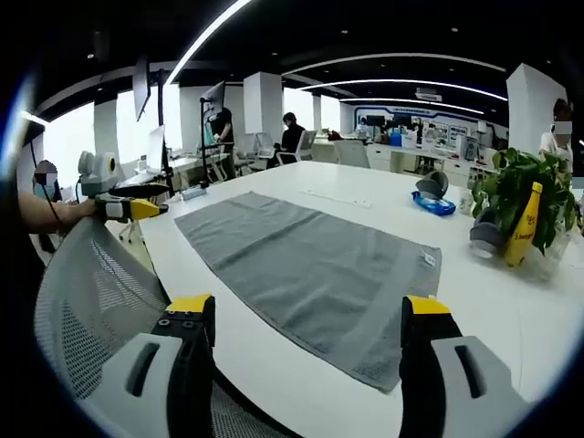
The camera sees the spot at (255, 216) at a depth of 2 ft.
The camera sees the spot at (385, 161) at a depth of 8 ft.
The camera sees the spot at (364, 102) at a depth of 19 ft.
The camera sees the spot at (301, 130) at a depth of 8 ft.
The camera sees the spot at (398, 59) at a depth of 9 ft.
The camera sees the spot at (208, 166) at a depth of 7 ft.
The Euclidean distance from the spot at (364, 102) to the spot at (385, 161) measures 15 ft.
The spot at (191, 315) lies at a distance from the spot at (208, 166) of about 8 ft.
